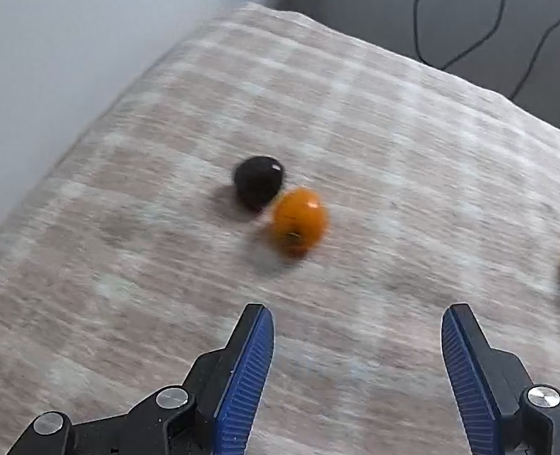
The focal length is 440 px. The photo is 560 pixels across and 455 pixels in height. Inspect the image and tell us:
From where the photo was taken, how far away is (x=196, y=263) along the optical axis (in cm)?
17.3

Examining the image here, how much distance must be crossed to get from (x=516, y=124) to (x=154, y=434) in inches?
13.56

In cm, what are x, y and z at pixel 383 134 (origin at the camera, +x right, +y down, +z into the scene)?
(6.3, -5.7, 25.8)

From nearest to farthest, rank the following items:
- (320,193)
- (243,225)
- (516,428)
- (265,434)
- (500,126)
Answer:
(516,428) < (265,434) < (243,225) < (320,193) < (500,126)

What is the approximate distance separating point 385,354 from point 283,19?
284 millimetres

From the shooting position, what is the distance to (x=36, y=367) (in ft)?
0.43

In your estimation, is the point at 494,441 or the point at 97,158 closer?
the point at 494,441

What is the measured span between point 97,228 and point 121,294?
0.03m

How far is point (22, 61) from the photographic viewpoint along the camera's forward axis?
15.4 cm

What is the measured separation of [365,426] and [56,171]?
0.18 m

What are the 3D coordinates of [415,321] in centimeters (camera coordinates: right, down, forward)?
(5.6, 4.0, 17.5)

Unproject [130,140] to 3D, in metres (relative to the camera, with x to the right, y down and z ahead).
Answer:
(-0.078, -0.043, 0.212)

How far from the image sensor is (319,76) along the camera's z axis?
0.940 feet

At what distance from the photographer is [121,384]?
0.14 meters

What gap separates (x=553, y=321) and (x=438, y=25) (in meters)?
0.48

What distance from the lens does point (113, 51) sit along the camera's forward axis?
0.22 m

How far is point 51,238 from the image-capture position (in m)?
0.17

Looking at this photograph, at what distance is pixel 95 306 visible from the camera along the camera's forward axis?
0.15 metres

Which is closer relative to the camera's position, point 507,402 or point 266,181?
point 507,402

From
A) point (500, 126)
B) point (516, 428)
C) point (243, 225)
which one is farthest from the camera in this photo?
point (500, 126)

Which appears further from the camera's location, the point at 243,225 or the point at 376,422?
the point at 243,225

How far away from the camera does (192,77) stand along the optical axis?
25.5cm

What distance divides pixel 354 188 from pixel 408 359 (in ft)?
0.31
